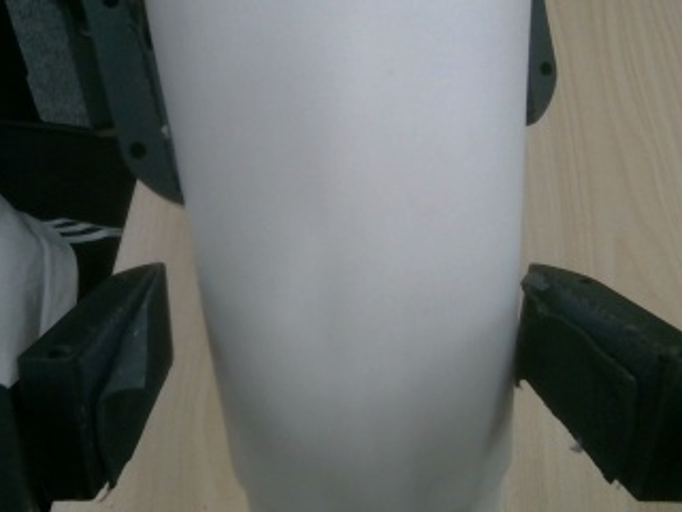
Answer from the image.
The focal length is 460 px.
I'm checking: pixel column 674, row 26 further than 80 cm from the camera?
no
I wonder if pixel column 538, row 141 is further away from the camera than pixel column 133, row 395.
yes
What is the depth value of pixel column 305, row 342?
6.5 cm
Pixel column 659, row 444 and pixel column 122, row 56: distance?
10.7 cm
